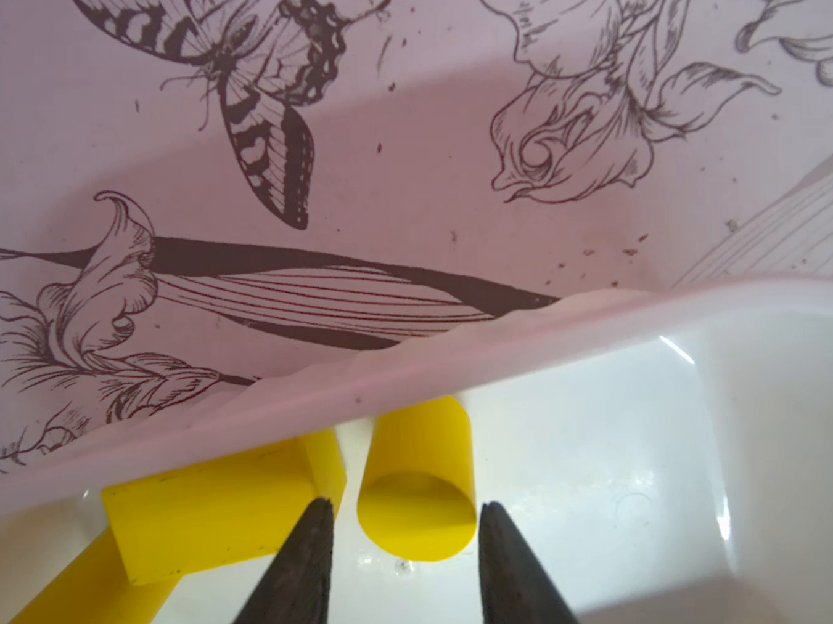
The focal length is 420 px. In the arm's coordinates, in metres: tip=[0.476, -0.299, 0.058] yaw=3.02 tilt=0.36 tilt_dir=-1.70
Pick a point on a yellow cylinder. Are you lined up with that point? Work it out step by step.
Yellow cylinder: at (417, 504)
Where the gripper would land: (409, 504)
Offset right in the picture ~ 0.002 m
Offset up in the picture ~ -0.001 m
Picture right, in the arm's axes = (cos(yaw), sin(yaw)) = (cos(3.02), sin(3.02)) = (-0.993, 0.121)
Picture up, in the arm's axes = (-sin(yaw), cos(yaw)) = (-0.121, -0.993)
Move = offset right * picture right + offset up * picture up = 0.002 * (-0.993, 0.121) + (-0.001) * (-0.121, -0.993) = (-0.002, 0.001) m
Goal = tip + move = (0.476, -0.299) + (-0.002, 0.001) = (0.474, -0.298) m
Length of the move = sqrt((-0.002)**2 + 0.001**2) = 0.002 m
Lined up (within 0.02 m)? 0.002 < 0.02, so yes
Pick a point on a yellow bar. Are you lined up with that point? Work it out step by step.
Yellow bar: at (208, 520)
Where the gripper would land: (409, 504)
Offset right in the picture ~ -0.052 m
Offset up in the picture ~ -0.007 m
Picture right, in the arm's axes = (cos(yaw), sin(yaw)) = (cos(3.02), sin(3.02)) = (-0.993, 0.121)
Picture up, in the arm's axes = (-sin(yaw), cos(yaw)) = (-0.121, -0.993)
Move = offset right * picture right + offset up * picture up = -0.052 * (-0.993, 0.121) + (-0.007) * (-0.121, -0.993) = (0.052, 0.001) m
Goal = tip + move = (0.476, -0.299) + (0.052, 0.001) = (0.528, -0.298) m
Length of the move = sqrt(0.052**2 + 0.001**2) = 0.052 m
Lined up (within 0.02 m)? 0.052 >= 0.02, so no
